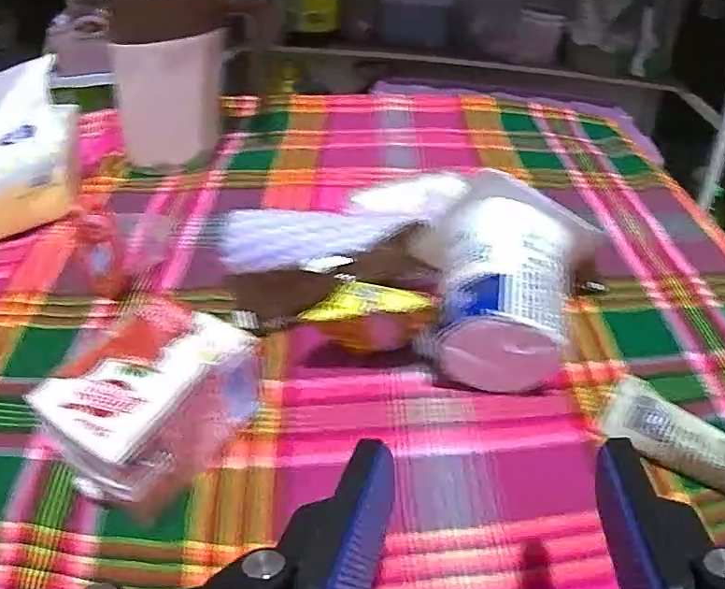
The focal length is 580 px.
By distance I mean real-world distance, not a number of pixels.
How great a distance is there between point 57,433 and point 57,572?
4.7cm

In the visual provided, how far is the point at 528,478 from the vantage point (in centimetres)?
19.0

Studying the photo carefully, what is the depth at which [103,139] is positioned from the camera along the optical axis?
0.439m

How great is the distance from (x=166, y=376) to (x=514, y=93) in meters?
1.150

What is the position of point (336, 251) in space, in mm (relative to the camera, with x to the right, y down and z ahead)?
(-12, -19, 256)

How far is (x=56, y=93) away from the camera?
1.002m

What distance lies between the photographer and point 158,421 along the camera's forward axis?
170 mm

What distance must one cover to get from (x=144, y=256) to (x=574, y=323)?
0.751 ft

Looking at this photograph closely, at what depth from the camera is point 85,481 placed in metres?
0.172

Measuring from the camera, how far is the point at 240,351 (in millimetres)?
198

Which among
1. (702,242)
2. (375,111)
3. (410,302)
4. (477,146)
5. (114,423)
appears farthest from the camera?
(375,111)

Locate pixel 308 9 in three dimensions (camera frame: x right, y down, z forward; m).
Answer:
(-0.144, -0.609, 1.141)

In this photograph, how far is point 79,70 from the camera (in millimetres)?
948

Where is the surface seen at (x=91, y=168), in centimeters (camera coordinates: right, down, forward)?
(-21.0, -9.2, 39.5)

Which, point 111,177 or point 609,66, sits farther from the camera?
point 609,66

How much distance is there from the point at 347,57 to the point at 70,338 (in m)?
1.160

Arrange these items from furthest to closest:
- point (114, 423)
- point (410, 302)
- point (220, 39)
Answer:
point (220, 39) > point (410, 302) > point (114, 423)

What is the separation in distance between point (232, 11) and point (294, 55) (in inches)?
38.26

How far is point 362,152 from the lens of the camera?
1.344ft

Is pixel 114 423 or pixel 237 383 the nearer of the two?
pixel 114 423

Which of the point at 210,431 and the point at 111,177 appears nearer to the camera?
the point at 210,431

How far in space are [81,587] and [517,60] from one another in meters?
1.209

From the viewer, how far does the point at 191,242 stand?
12.42 inches
